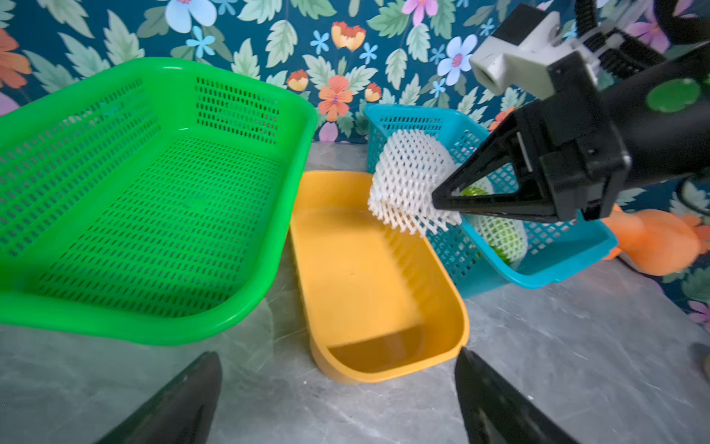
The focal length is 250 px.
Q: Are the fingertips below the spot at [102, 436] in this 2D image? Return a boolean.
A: False.
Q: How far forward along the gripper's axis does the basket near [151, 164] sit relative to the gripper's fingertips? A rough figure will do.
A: 296 millimeters ahead.
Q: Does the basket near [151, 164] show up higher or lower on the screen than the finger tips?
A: The basket near [151, 164] is higher in the camera image.
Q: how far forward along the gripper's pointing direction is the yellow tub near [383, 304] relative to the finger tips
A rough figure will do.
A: 169 millimeters more.
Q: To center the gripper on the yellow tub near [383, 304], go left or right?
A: Right.
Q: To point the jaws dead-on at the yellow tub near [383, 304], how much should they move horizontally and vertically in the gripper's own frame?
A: It's 49 millimeters to the right and 134 millimeters down in the gripper's frame.
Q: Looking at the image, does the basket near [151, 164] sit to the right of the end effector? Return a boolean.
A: False
